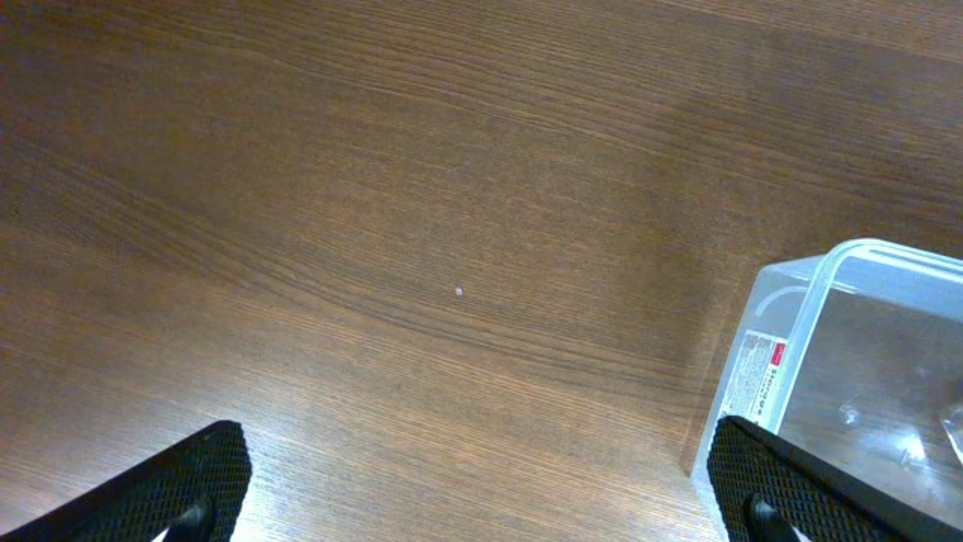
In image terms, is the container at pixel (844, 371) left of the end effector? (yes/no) No
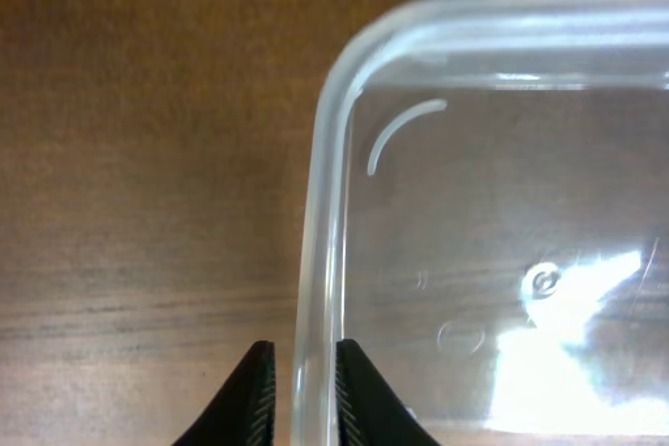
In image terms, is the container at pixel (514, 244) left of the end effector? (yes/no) No
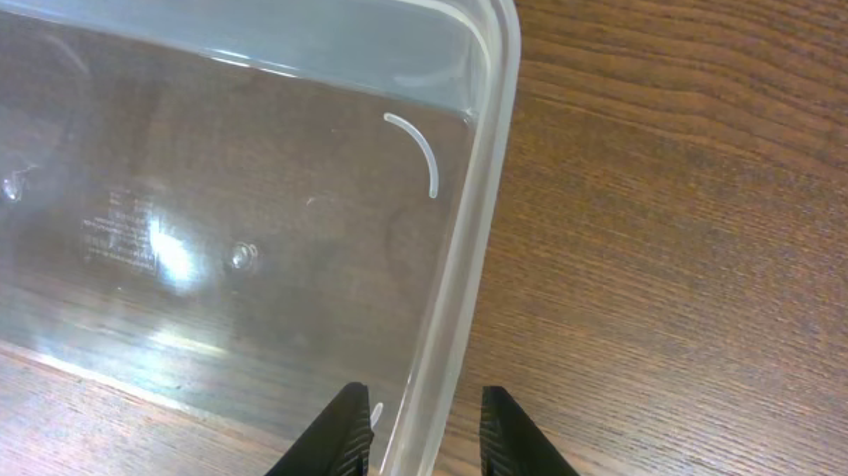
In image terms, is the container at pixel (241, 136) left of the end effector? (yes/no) Yes
